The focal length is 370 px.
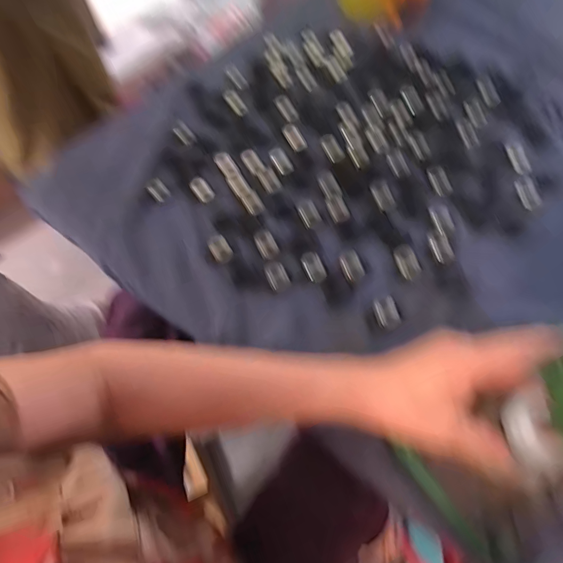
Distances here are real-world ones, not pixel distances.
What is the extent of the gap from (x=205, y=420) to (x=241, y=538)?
18.8cm

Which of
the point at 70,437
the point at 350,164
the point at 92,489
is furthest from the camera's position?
the point at 350,164

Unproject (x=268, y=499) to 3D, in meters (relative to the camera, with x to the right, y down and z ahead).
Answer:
(-0.014, 0.241, 0.407)

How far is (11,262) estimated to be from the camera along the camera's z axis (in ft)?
3.41

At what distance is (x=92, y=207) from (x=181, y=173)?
13.8cm

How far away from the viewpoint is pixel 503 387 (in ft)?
0.83

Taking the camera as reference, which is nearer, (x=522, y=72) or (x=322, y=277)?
(x=322, y=277)

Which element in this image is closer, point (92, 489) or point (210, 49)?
point (92, 489)

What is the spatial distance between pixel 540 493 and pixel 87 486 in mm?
306

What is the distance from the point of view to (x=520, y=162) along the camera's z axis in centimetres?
46.4

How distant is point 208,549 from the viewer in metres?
0.31

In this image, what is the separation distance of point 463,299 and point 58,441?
374 millimetres

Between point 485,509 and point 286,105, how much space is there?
51.5cm

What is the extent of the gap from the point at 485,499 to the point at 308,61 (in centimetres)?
62.1

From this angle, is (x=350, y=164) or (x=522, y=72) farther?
(x=522, y=72)

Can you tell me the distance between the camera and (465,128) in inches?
19.68

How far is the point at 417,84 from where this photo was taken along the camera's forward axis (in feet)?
1.76

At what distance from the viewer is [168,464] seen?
435 millimetres

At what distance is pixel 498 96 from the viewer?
533mm

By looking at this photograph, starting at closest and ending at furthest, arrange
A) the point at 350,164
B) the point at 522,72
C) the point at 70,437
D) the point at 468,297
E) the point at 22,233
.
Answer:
the point at 70,437 → the point at 468,297 → the point at 350,164 → the point at 522,72 → the point at 22,233

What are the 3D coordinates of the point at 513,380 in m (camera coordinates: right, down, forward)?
(0.158, 0.067, 0.250)

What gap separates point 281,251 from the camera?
420mm

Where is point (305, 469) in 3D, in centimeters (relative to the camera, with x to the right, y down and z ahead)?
(2.8, 21.5, 41.9)
